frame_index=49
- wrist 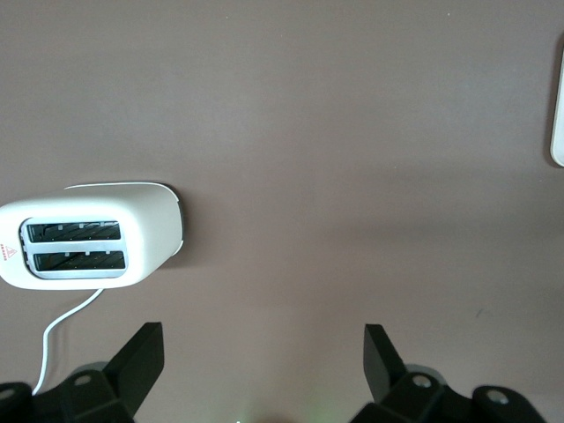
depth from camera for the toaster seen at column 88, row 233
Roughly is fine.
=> roughly 501 millimetres
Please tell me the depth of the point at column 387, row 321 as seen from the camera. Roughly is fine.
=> roughly 637 millimetres
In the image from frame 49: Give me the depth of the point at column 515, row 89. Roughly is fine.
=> roughly 543 millimetres
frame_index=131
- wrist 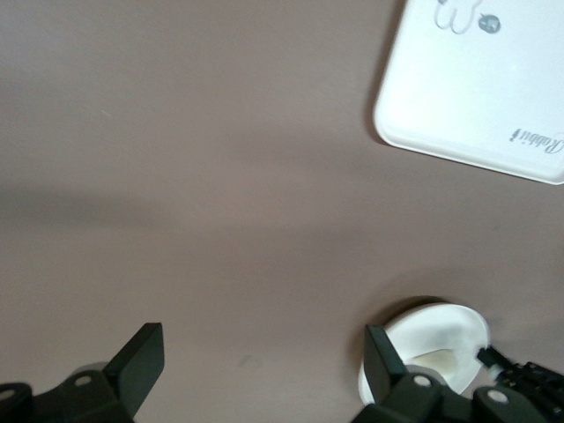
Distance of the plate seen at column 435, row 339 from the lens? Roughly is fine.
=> roughly 485 millimetres
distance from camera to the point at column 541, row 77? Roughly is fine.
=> roughly 378 millimetres
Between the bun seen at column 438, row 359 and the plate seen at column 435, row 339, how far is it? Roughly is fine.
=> roughly 30 millimetres
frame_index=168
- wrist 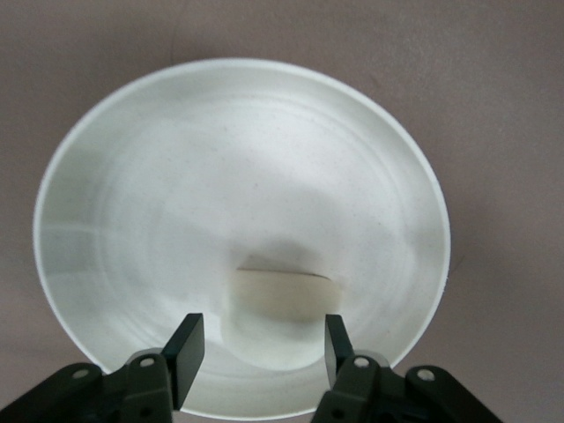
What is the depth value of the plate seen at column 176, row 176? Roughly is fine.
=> roughly 166 millimetres
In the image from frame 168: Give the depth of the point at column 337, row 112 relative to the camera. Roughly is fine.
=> roughly 149 millimetres
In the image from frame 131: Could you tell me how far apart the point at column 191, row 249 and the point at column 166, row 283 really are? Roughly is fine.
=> roughly 46 millimetres
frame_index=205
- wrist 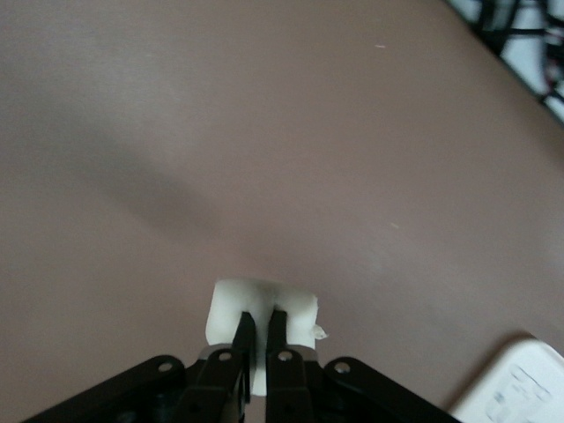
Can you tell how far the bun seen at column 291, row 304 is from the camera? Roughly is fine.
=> roughly 166 millimetres
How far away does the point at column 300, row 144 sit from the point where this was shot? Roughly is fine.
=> roughly 302 millimetres
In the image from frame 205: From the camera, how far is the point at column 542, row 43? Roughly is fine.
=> roughly 306 millimetres
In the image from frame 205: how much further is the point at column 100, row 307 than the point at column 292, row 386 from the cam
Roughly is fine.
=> roughly 201 millimetres
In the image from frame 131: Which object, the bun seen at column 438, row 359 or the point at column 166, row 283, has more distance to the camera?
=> the bun seen at column 438, row 359
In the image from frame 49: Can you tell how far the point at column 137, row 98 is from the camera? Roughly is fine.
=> roughly 567 millimetres
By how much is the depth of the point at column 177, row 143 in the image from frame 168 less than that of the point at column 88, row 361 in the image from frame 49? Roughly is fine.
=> 520 millimetres
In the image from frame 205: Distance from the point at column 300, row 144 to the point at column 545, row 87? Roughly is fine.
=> roughly 236 millimetres
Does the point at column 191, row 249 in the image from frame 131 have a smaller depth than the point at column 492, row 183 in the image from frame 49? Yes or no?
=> yes
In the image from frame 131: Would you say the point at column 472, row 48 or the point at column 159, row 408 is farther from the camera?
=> the point at column 159, row 408
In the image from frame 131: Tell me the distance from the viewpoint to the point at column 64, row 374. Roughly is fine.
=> roughly 366 millimetres
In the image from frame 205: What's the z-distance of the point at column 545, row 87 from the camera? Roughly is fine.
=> roughly 314 millimetres
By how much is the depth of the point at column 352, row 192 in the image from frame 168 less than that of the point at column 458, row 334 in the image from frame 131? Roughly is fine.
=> 318 millimetres
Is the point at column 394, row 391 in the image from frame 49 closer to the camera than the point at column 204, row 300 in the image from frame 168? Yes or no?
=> yes
